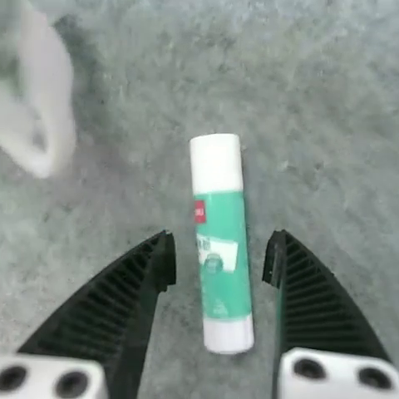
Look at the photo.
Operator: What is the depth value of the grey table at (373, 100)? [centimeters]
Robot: 14.8 cm
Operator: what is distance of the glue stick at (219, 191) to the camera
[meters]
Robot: 0.145 m
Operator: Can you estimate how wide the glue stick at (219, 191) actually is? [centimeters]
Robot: 2.0 cm
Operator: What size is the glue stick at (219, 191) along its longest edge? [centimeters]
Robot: 8.5 cm
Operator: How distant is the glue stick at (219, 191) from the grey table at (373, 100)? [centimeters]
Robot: 7.0 cm
